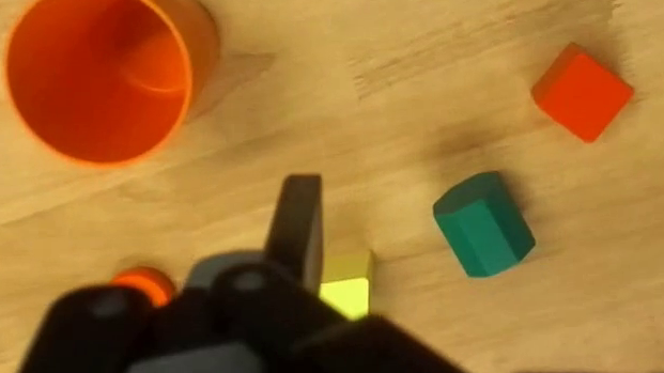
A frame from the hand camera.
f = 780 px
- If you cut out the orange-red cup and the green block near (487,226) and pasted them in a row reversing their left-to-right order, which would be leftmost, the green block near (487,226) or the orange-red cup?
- the green block
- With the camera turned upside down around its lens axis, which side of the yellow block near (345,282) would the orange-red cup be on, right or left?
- right
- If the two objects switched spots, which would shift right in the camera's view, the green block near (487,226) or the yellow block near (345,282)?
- the yellow block
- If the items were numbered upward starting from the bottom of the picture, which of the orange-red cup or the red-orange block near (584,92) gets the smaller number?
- the red-orange block
